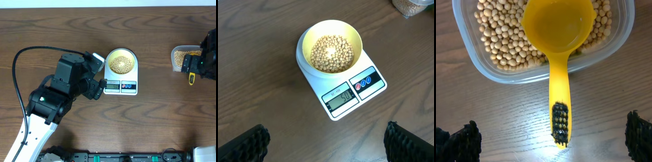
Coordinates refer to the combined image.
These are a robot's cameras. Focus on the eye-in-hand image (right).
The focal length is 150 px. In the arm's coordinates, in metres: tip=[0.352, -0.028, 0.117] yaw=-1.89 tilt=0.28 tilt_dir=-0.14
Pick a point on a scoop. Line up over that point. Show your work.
Scoop: at (559, 67)
Where the gripper would land: (551, 108)
Gap right in the image ≈ 0.007 m
Gap up in the image ≈ 0.039 m
Image right, in the arm's axes = (cos(yaw), sin(yaw)) = (cos(-1.89), sin(-1.89)) = (-0.314, -0.949)
Image up, in the arm's axes = (-sin(yaw), cos(yaw)) = (0.949, -0.314)
Move = gap right * image right + gap up * image up = 0.007 * (-0.314, -0.949) + 0.039 * (0.949, -0.314) = (0.035, -0.019) m
Goal = tip + move = (0.352, -0.028) + (0.035, -0.019) = (0.387, -0.047) m
Distance to move = sqrt(0.035^2 + (-0.019)^2) = 0.040 m
Lined up already (within 0.02 m)? 0.040 >= 0.02, so no
